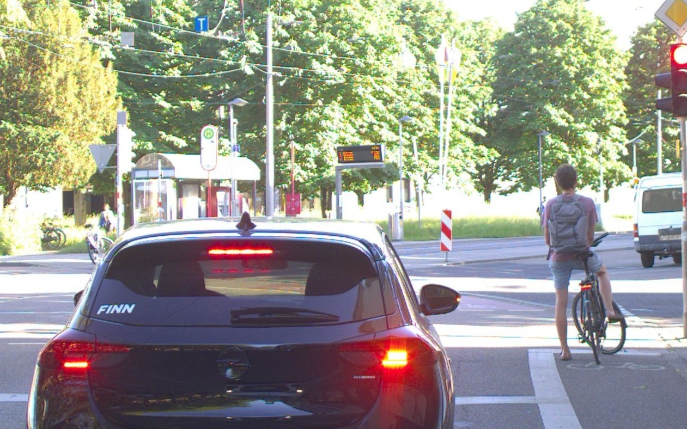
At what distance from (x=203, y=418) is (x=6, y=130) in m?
49.0

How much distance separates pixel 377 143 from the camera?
253 feet

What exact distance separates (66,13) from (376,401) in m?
58.5

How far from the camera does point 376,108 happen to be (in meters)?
79.6

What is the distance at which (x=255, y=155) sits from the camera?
6321cm

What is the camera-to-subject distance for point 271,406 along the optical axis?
6.97 metres

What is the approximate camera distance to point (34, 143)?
6286 cm

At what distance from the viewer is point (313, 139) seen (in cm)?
7623

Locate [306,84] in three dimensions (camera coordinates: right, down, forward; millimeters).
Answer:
(-1537, -5332, 77271)

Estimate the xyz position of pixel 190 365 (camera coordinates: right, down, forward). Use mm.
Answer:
(-569, 559, 6941)

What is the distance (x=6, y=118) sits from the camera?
54.9 m

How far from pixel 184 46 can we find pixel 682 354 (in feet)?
199

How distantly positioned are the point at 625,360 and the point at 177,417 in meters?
11.6

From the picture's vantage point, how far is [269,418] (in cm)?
693

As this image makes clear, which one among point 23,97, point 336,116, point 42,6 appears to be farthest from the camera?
point 336,116

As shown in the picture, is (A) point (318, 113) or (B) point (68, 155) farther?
(A) point (318, 113)

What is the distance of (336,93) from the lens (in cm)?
7624

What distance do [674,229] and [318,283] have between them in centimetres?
3803

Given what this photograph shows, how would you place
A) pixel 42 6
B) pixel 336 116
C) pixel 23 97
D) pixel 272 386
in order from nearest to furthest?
pixel 272 386 → pixel 42 6 → pixel 23 97 → pixel 336 116

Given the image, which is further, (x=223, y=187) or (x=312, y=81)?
(x=312, y=81)

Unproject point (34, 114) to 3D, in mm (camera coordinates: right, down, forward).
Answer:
(-10552, -3410, 63956)

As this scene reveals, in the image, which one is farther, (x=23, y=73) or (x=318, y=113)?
(x=318, y=113)

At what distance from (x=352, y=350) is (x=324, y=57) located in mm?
67907
